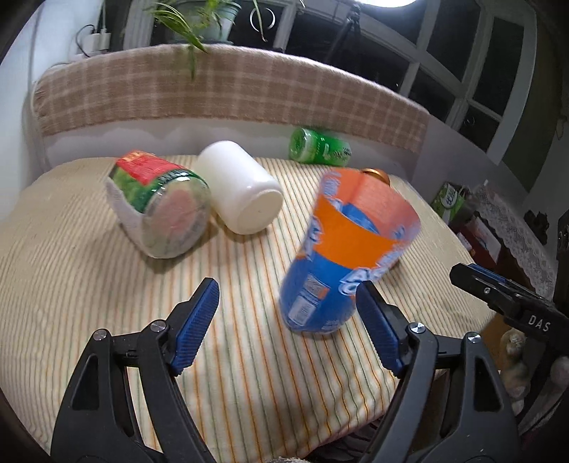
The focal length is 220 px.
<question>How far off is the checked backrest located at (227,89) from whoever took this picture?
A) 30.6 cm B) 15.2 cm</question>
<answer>A</answer>
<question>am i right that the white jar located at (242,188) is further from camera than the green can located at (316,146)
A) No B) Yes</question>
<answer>A</answer>
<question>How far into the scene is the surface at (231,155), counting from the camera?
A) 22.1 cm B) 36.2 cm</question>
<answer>A</answer>
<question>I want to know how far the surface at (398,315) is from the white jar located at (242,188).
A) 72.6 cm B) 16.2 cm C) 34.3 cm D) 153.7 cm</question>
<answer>B</answer>
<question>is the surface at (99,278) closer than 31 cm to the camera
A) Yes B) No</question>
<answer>A</answer>
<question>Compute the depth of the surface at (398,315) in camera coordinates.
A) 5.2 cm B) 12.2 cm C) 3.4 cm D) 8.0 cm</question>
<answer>D</answer>
